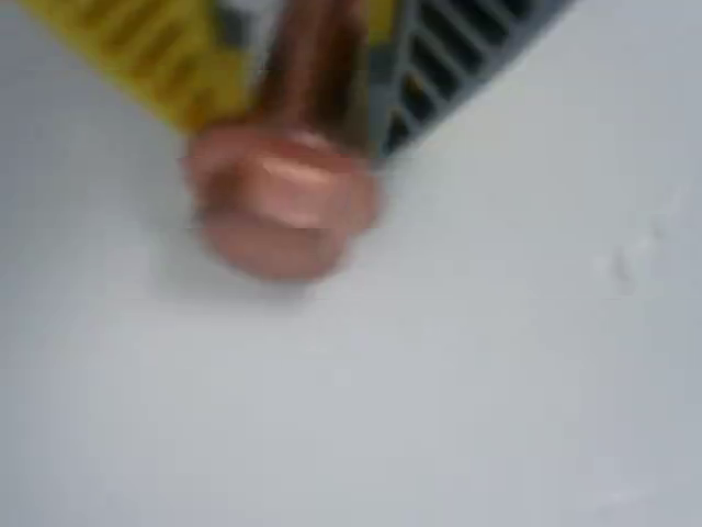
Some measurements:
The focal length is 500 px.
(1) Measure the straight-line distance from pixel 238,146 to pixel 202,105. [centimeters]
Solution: Looks like 1.3 cm.
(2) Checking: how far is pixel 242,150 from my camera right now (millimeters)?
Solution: Maybe 77 mm.
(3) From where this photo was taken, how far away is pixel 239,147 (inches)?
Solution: Pixel 239,147 sits about 3.1 in away.
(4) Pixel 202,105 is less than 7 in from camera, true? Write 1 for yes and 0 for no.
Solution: 1
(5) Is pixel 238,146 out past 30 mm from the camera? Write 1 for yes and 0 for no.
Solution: 1
